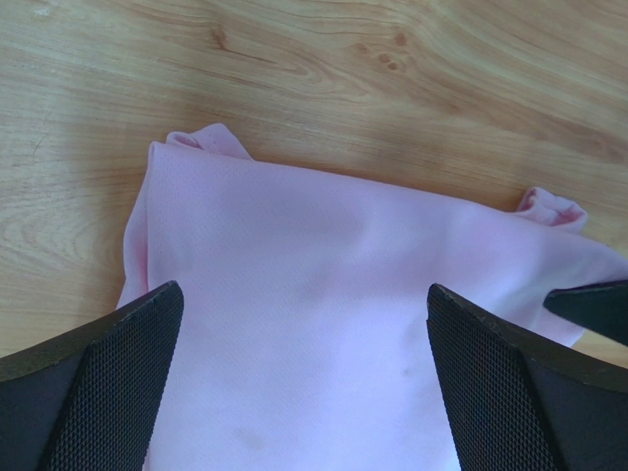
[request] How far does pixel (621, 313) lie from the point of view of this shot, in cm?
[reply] 21.1 cm, roughly.
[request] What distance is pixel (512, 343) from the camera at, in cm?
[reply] About 9.3 cm.
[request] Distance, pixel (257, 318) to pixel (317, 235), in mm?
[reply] About 44 mm apart.
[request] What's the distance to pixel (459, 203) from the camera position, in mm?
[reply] Maybe 197 mm.
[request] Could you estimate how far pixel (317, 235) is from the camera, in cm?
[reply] Depth: 17.3 cm.
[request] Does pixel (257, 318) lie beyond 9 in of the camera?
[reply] No
